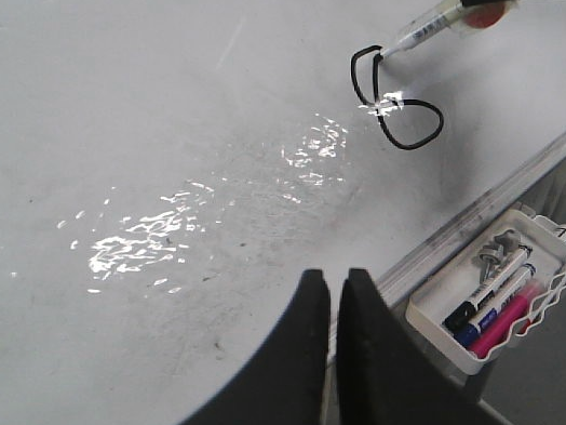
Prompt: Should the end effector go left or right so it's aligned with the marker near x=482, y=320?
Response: The answer is right.

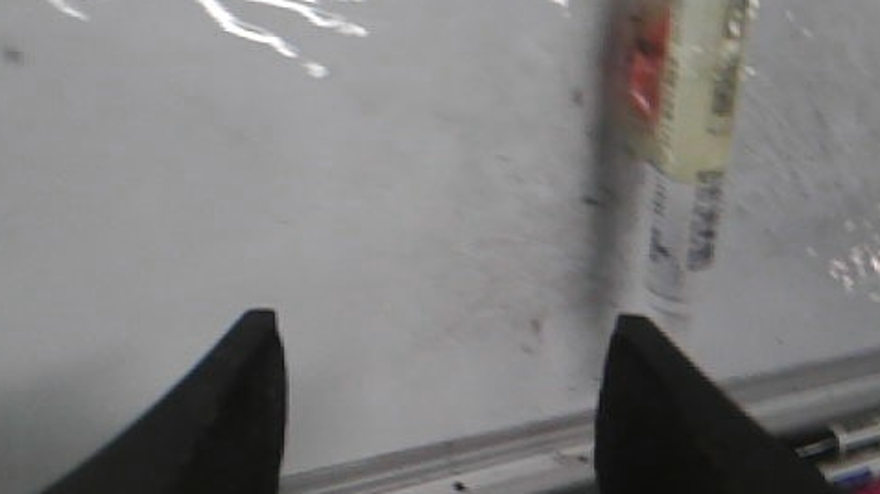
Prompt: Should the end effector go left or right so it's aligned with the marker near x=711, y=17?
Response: The answer is right.

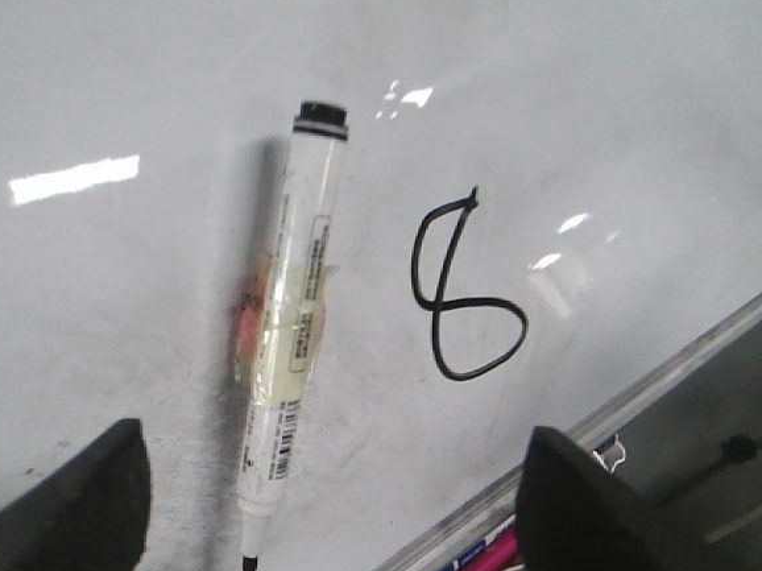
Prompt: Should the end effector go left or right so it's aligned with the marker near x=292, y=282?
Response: The answer is left.

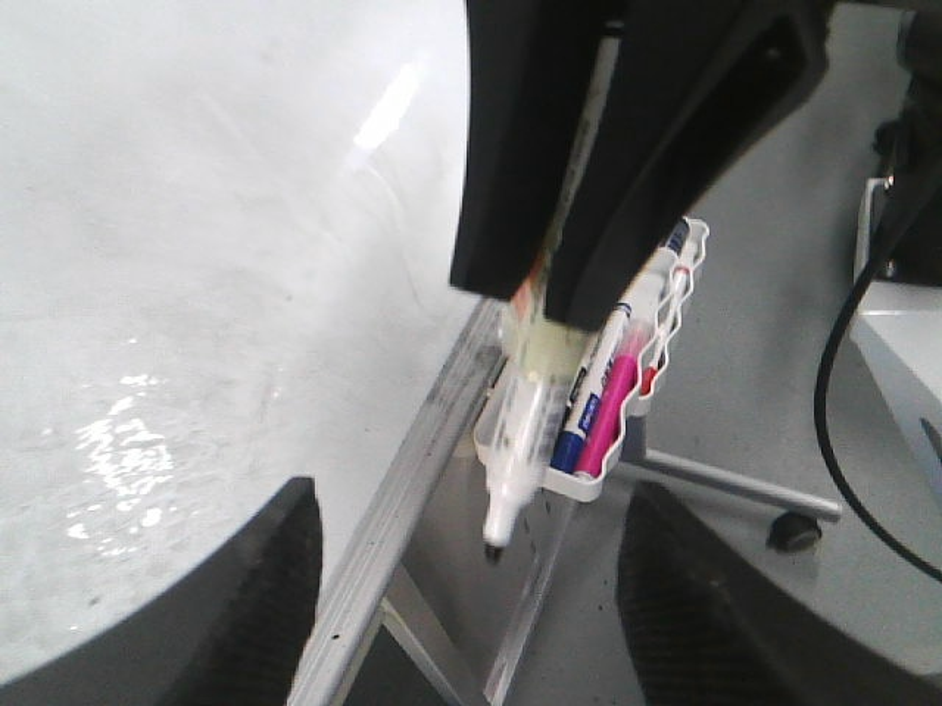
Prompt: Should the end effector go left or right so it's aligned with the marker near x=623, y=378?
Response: The answer is right.

